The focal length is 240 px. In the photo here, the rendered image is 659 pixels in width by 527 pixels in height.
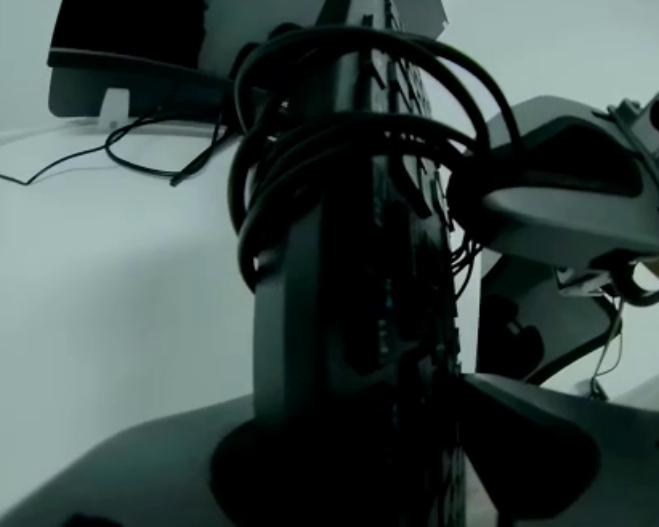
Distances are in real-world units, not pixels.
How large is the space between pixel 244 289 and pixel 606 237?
9.77 inches

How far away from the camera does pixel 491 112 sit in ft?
2.155

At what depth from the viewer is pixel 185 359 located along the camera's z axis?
0.160m

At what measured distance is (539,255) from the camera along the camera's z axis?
0.062 m

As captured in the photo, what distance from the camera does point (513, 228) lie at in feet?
0.189

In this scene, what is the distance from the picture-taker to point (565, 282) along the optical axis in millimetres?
112

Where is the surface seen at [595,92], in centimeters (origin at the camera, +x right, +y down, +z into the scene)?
(92.4, -65.6, 41.1)

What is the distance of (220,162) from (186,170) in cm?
7.8

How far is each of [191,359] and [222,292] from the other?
0.066 meters

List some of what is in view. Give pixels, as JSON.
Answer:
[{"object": "cable", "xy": [258, 180]}]

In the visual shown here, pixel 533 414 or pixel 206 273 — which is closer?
pixel 533 414

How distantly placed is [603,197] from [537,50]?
3.571 feet

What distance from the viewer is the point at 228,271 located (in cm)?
23.2

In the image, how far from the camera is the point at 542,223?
0.051 m

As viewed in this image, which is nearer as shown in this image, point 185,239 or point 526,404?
point 526,404

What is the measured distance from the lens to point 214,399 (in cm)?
15.0

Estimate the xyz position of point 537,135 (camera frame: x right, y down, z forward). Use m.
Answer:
(0.076, -0.050, 0.062)
